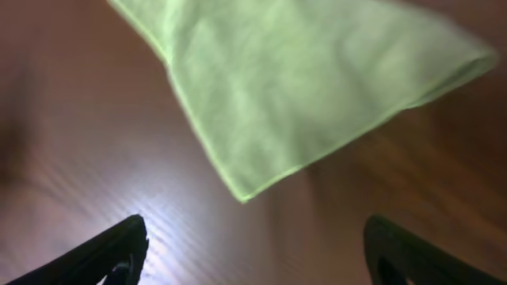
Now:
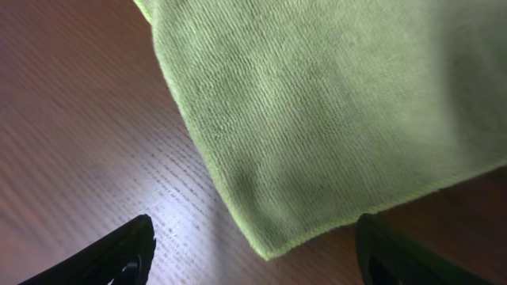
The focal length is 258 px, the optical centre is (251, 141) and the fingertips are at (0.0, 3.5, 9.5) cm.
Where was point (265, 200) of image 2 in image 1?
[239, 163]
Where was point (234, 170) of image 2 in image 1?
[221, 147]
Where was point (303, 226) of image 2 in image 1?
[264, 178]
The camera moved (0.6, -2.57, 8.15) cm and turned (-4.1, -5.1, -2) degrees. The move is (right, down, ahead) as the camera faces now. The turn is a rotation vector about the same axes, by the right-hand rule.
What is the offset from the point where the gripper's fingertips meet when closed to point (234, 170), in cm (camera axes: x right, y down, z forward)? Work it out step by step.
Same point in image 1: (221, 147)
Lens distortion: small
Without the rotation = (221, 147) rotated by (4.1, 5.1, 2) degrees = (244, 128)
Disparity in y = 128 - 170 = -42 px
Pixels from centre = 128 - 141 = -13 px
Depth = (focal length * move down - pixels from centre * move ahead) / disparity = (258 * (-2.57) - (-13) * 8.15) / (-42) = (-663.06 - (-105.95)) / (-42) = -557.11 / (-42) = 13.3 cm
Right of the camera = (x - centre x) * depth / focal length = (234 - 251) * 13.3 / 258 = -0.9 cm
Down from the camera = (y - centre y) * depth / focal length = (170 - 141) * 13.3 / 258 = 1.5 cm
Offset = (right, down, depth) - fingertips = (-0.9, 1.5, 13.3) - (0.0, 3.5, 9.5) = (-0.9, -2.0, 3.8) cm
Would the fingertips close on that exact spot? no
